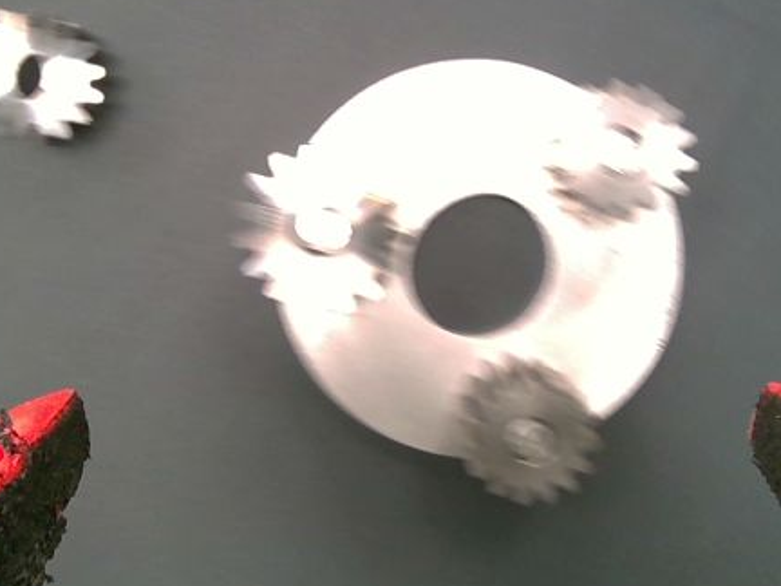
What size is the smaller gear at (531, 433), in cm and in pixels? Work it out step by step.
Actual span ≈ 4.5 cm
Edge pixels: (531, 364), (531, 501)
Apparent span = 501 − 364 = 137 px
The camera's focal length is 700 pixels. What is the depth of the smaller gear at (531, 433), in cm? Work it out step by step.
Depth = focal length × actual span ÷ apparent span = 700 × 4.5 ÷ 137 = 23.0 cm
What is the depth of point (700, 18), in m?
0.246
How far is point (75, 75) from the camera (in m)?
0.229
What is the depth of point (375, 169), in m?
0.241
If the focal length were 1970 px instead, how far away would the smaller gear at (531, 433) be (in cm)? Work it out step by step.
Depth = focal length × actual span ÷ apparent span = 1970 × 4.5 ÷ 137 = 64.7 cm
